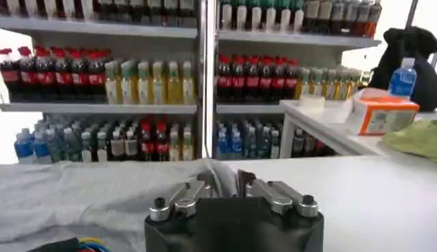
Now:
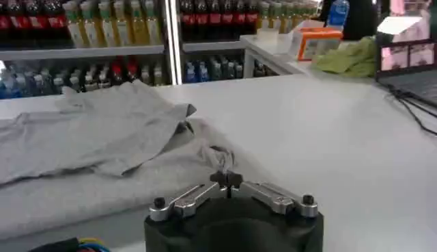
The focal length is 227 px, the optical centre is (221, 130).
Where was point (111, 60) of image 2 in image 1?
[142, 117]
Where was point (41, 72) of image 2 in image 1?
[72, 125]
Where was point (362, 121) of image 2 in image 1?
out of view
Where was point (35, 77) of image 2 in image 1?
[65, 129]
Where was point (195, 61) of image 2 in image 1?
[227, 124]
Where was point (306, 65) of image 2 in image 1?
[374, 142]
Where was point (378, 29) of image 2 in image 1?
out of view
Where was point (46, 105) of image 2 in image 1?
[40, 182]
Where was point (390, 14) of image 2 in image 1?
out of view
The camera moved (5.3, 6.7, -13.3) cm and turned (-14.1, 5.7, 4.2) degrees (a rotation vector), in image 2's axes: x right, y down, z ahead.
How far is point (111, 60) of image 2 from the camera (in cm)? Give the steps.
Match in image 1: (142, 117)
Lens distortion: small
Corrected for the turn = (142, 117) rotated by (14.1, -5.7, -4.2) degrees = (108, 65)
Disparity in y = 65 - 60 = 5 px, too small to triangulate
Estimated depth: about 134.7 cm
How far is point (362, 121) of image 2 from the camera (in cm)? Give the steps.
Match in image 1: out of view, so can't triangulate
Estimated depth: about 42.1 cm
